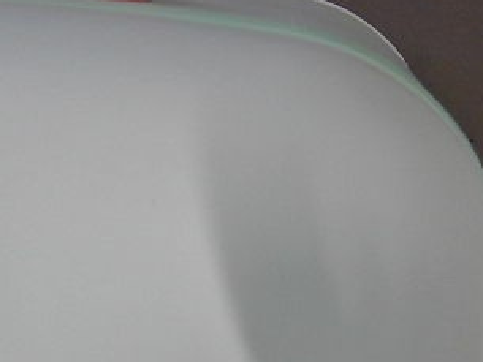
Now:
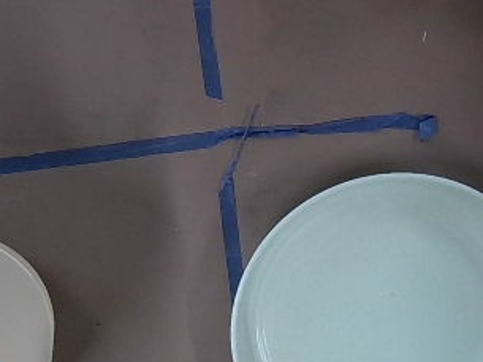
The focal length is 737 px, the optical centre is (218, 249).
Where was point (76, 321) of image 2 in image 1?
hidden
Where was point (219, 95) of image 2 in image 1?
out of view
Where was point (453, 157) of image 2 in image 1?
out of view
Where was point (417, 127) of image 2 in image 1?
out of view
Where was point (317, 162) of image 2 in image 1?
out of view
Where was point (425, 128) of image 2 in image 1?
out of view
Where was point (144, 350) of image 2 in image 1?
out of view
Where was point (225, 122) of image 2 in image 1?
out of view
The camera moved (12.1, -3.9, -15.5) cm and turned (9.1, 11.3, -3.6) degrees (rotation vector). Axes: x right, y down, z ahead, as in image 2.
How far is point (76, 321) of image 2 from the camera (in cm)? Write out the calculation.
Same point in image 1: hidden, so can't triangulate
Depth ≈ 47.6 cm
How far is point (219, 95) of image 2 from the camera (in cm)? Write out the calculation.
Same point in image 1: out of view, so can't triangulate
Depth ≈ 44.3 cm
